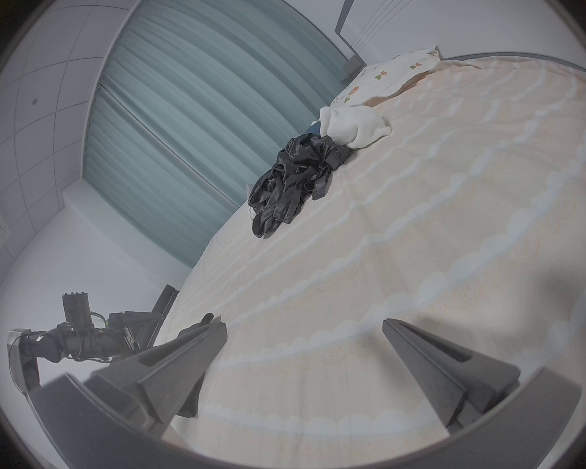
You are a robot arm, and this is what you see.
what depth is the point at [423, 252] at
~122 mm.
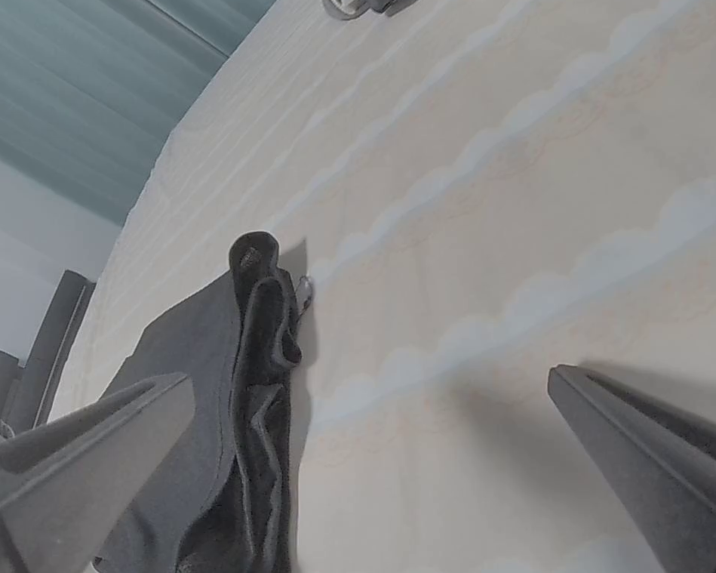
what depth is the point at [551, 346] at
~113 mm.
